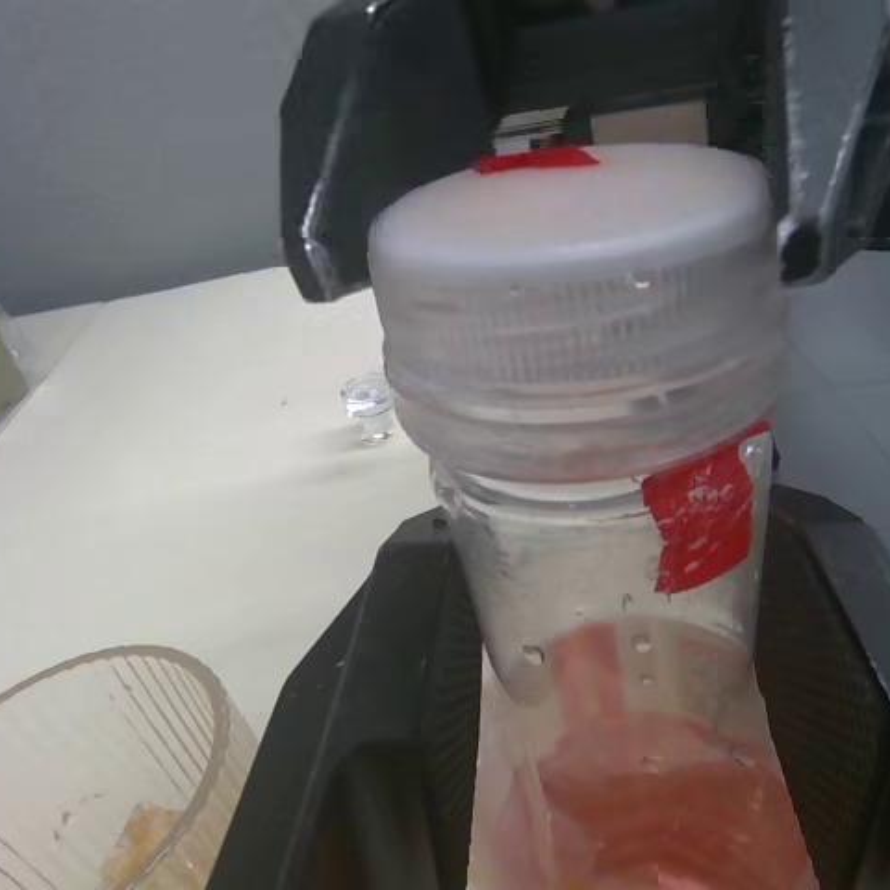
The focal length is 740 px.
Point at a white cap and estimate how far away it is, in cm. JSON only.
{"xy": [579, 297], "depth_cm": 5.2}
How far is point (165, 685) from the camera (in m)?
0.166
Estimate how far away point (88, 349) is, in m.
0.549
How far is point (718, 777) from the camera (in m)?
0.084
